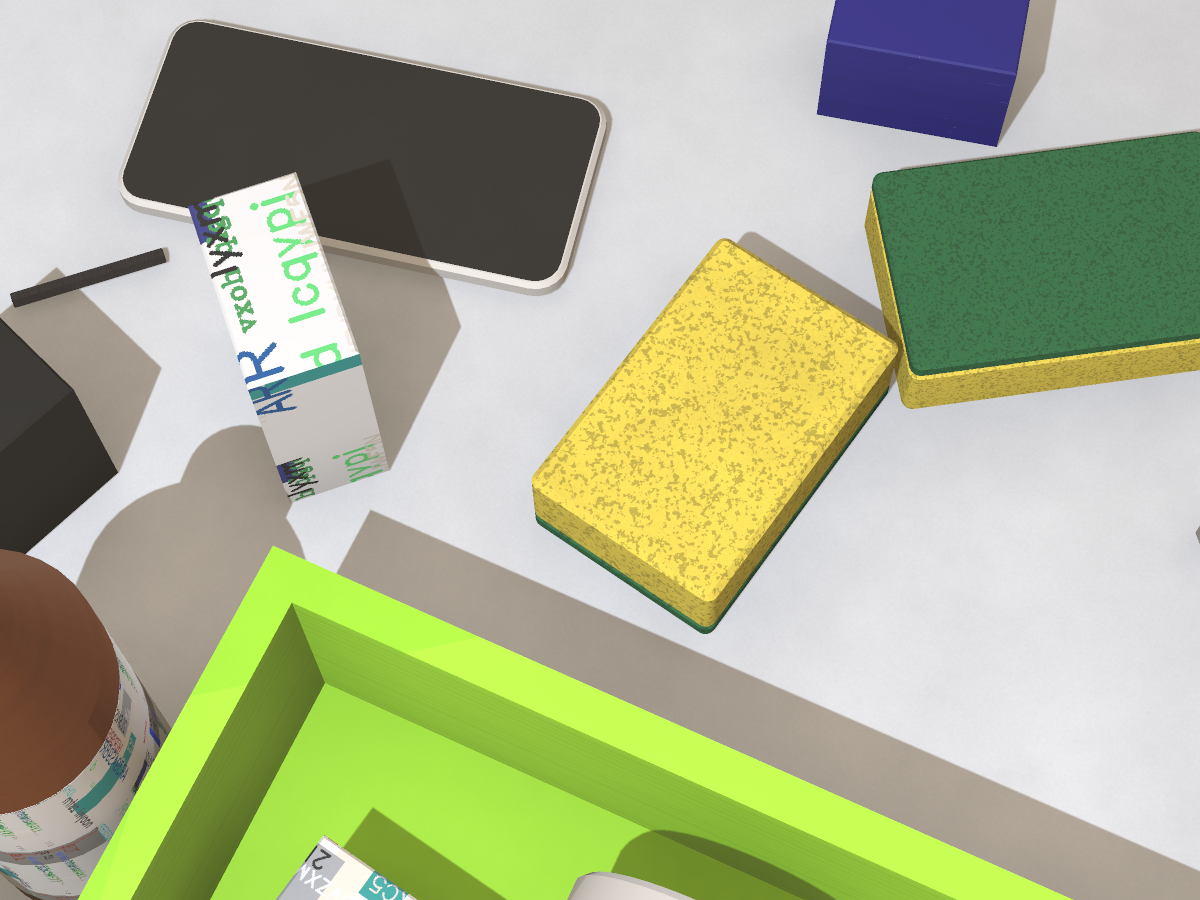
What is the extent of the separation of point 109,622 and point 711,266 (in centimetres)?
21.0

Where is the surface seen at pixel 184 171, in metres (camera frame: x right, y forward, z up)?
(-0.133, 0.749, 0.089)

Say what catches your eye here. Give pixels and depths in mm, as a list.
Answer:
- block [924,65]: 723 mm
- box [291,336]: 640 mm

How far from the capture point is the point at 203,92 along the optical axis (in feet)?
2.494

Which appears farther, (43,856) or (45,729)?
(43,856)

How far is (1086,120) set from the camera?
761mm

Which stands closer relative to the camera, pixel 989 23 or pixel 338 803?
pixel 338 803

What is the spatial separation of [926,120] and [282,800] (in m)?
0.296

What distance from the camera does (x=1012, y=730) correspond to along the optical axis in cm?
68.2

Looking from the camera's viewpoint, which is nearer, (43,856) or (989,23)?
(43,856)

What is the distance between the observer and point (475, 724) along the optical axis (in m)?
0.650

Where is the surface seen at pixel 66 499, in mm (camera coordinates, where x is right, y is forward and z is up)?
(-160, 703, -15)

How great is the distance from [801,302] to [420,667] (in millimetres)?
168

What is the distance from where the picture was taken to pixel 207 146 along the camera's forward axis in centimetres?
75.2

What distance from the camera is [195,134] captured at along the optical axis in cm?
75.4

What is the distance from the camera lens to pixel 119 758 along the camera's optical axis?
581 millimetres

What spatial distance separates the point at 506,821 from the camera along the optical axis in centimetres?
67.0

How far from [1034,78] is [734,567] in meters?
0.211
